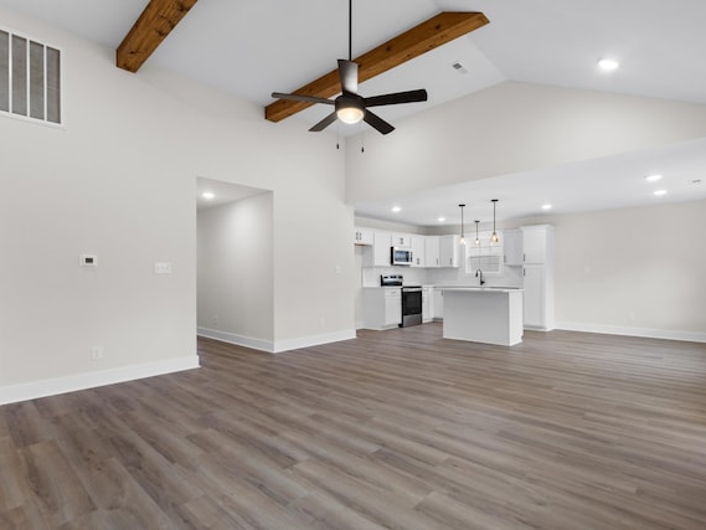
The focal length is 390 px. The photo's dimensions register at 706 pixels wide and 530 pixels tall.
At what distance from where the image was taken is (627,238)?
23.8 ft

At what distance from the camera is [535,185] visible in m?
5.48

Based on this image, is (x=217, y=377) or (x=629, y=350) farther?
(x=629, y=350)

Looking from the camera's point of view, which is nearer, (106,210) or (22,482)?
(22,482)

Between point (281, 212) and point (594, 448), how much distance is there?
4.79 meters

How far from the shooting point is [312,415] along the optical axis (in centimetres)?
321

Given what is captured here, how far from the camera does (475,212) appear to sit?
26.2 feet

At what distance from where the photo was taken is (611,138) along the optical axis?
4.07 meters

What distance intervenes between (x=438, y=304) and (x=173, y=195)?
6604mm

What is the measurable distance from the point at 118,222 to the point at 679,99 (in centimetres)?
587

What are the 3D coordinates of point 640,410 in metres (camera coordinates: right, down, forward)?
(2.45, 1.23, 3.21)

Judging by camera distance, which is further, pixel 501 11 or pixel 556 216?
pixel 556 216

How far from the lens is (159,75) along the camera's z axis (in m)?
4.74

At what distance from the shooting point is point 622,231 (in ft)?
24.0

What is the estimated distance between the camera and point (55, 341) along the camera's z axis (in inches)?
155

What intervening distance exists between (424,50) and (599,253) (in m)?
5.88

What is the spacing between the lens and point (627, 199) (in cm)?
643

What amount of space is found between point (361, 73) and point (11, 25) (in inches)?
132

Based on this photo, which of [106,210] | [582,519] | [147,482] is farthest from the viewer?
[106,210]

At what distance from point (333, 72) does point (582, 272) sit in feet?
20.9

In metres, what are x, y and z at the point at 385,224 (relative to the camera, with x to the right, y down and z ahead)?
(0.78, -0.98, 9.24)

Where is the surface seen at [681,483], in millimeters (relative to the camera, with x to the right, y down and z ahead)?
(1819, 1207, 2079)

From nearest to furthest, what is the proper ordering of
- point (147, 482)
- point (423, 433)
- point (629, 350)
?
point (147, 482) < point (423, 433) < point (629, 350)
